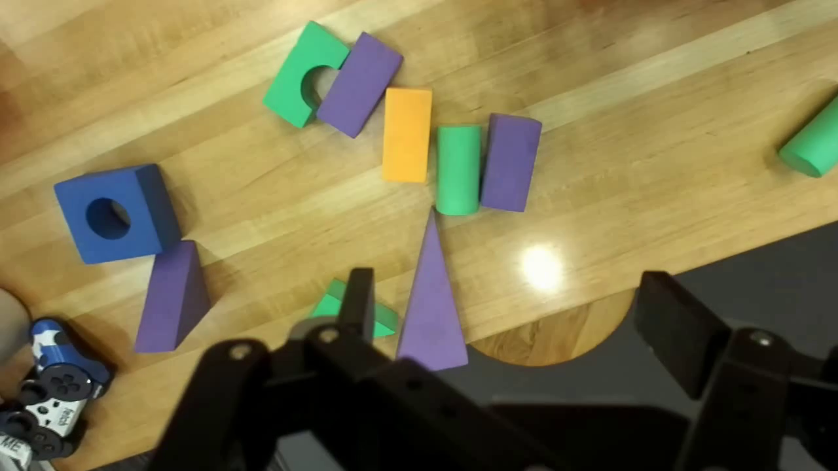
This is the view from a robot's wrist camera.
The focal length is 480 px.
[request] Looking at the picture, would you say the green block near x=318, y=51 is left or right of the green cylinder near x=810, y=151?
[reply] Left.
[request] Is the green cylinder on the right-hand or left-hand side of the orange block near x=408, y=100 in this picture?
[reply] Right.
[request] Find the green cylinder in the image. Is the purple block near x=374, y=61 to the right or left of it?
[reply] Left.
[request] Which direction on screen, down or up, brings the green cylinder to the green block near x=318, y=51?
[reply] Up.
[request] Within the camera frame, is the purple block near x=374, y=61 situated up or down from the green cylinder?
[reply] Up.
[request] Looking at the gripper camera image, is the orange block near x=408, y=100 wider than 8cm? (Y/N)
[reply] N.
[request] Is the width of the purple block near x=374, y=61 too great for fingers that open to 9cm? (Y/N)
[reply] N.
